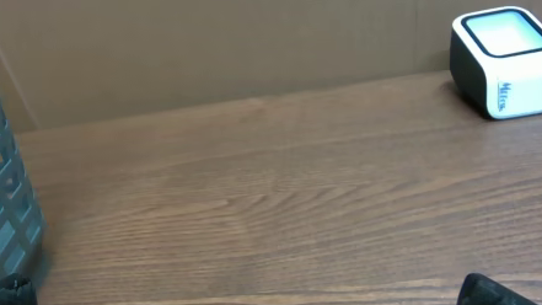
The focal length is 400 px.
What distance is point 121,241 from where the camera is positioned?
37.3cm

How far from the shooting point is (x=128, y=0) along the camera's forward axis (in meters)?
0.551

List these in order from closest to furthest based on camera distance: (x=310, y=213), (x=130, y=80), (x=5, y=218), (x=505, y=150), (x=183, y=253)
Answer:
(x=5, y=218)
(x=183, y=253)
(x=310, y=213)
(x=505, y=150)
(x=130, y=80)

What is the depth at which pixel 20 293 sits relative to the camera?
8.0cm

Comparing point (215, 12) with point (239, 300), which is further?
point (215, 12)

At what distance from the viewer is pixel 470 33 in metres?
0.467

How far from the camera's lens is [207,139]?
52.7cm

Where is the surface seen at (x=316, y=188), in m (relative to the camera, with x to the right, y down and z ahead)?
(0.044, 0.036, 0.401)

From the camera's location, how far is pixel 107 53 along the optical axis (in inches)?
23.29

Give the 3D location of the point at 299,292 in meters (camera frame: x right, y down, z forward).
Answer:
(0.020, 0.103, 0.297)

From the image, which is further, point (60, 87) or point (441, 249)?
point (60, 87)

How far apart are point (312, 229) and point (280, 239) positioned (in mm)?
30

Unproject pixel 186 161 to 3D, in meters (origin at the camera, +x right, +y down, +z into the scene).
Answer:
(-0.105, 0.011, 0.484)

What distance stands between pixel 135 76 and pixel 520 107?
509 mm

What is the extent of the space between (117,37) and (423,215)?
48.1cm

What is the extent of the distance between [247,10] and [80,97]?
1.011 ft

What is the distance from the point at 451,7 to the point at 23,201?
21.94 inches

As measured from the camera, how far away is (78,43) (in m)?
0.584

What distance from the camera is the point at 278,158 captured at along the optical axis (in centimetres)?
46.1

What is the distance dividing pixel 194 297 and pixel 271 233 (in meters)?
0.087

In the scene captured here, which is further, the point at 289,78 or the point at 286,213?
the point at 289,78

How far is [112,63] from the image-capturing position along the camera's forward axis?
600mm

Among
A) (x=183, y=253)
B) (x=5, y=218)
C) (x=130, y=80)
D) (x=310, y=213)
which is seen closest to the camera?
(x=5, y=218)
